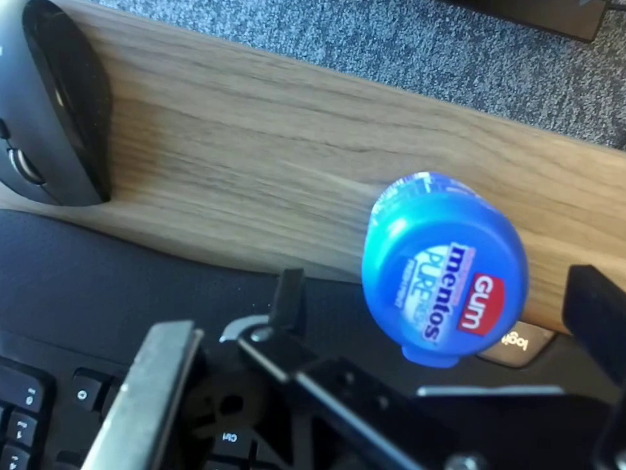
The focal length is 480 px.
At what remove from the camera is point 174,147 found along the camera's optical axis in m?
0.257

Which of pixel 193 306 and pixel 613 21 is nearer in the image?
pixel 193 306

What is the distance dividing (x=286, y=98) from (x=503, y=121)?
109 millimetres

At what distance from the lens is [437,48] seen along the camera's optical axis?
909 millimetres

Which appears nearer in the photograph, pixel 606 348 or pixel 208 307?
pixel 606 348

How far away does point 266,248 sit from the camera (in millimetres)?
258

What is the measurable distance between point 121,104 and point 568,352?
25.6 centimetres

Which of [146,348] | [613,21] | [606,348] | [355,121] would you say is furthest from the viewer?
[613,21]

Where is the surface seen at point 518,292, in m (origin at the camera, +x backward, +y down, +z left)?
(-0.147, 0.018, -0.065)

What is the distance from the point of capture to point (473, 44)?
2.943 ft

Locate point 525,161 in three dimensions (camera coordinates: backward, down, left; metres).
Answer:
(-0.230, -0.037, -0.106)

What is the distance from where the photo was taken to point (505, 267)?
0.474 ft

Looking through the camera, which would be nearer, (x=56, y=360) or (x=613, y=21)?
(x=56, y=360)

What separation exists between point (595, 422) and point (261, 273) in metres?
0.188

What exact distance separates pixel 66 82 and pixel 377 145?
14.7cm

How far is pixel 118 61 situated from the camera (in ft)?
0.831

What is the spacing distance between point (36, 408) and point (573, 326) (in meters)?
0.255

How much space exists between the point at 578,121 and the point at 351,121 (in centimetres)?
83.2

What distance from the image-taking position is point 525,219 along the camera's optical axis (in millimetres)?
235

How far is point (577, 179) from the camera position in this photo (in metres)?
0.228

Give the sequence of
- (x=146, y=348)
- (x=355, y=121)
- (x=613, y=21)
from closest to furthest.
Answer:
1. (x=146, y=348)
2. (x=355, y=121)
3. (x=613, y=21)

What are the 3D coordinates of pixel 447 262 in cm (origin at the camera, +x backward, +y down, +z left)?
(-14.6, 0.8, -4.2)

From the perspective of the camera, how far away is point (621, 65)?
0.859 meters
